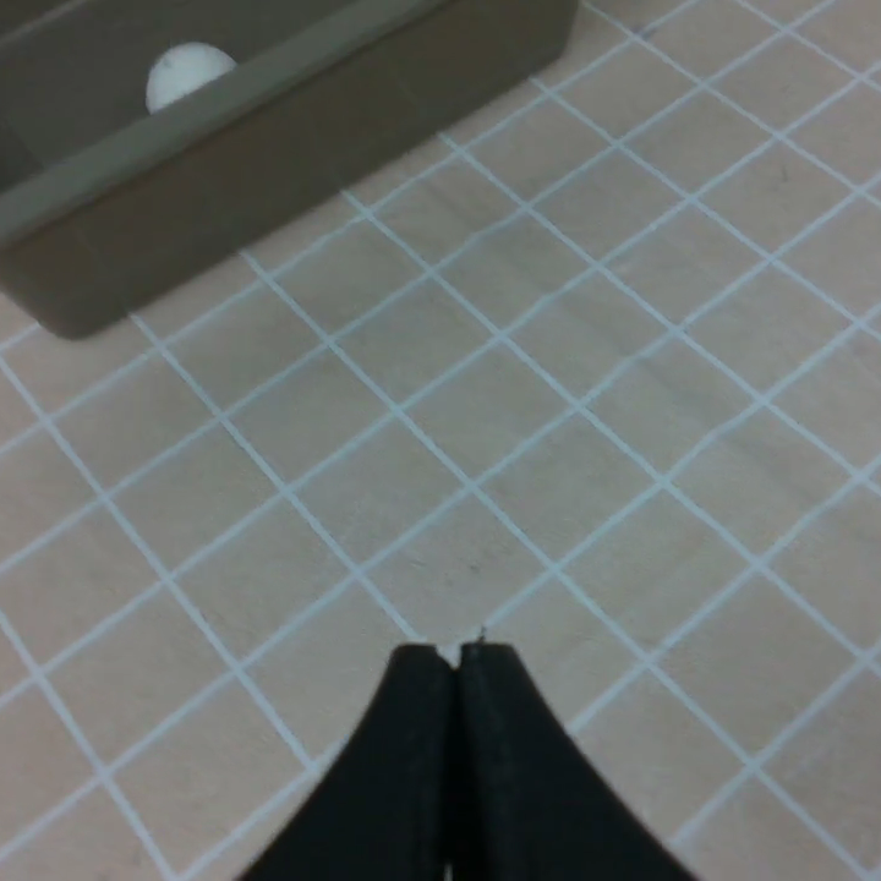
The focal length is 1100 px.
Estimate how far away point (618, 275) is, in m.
0.393
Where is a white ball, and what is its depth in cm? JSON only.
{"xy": [201, 59], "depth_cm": 41.0}
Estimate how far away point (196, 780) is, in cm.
31.3
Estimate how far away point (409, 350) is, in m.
0.383
